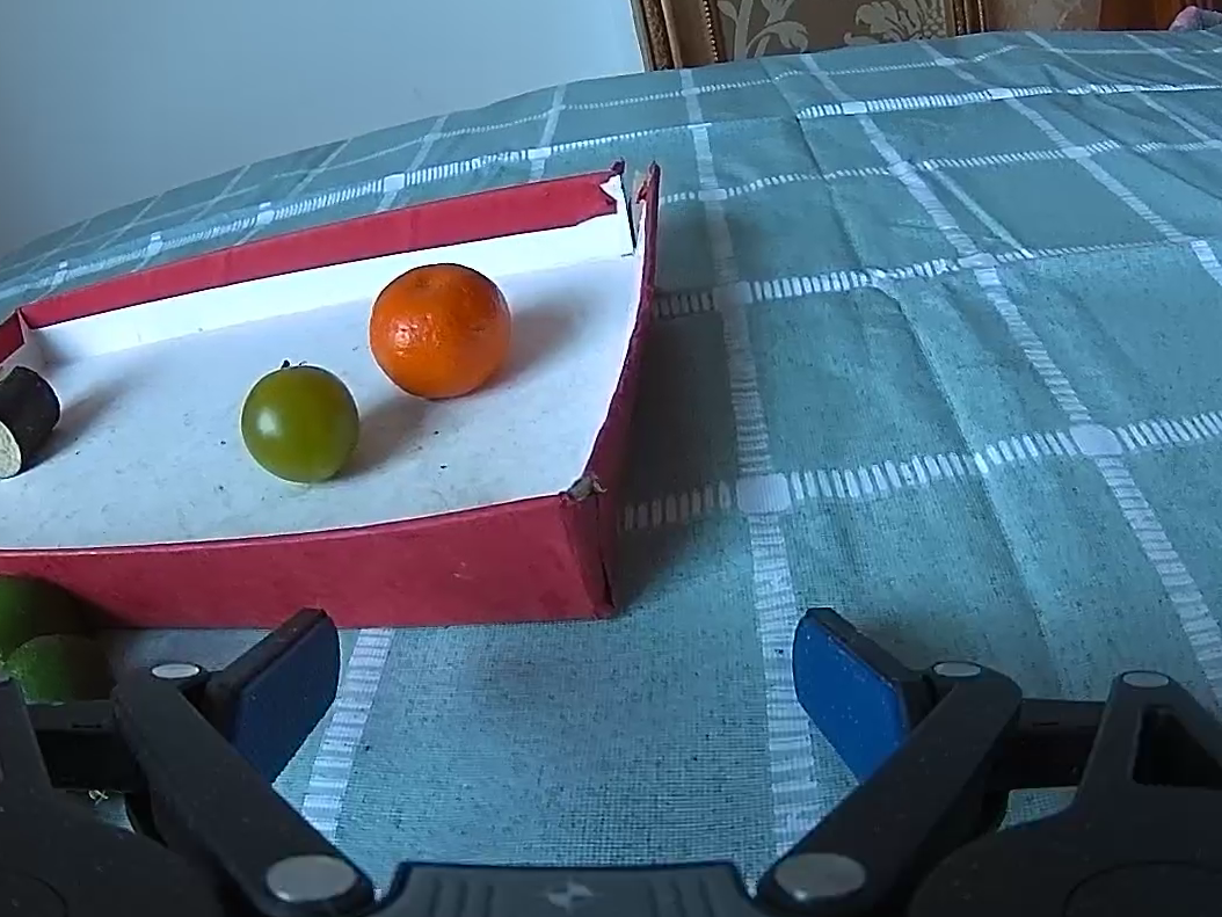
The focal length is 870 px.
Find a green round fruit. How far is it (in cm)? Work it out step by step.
Pixel: (296, 414)
Edge pixels: (288, 479), (311, 366)
Apparent size = √((311 − 288)² + (479 − 366)²) = 115 px
Actual size ≈ 3.3 cm
Depth = focal length × actual size ÷ apparent size = 870 × 3.3 ÷ 115 = 25.0 cm
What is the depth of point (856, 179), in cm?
36.6
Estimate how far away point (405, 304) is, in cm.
26.1
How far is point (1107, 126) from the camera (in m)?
0.369
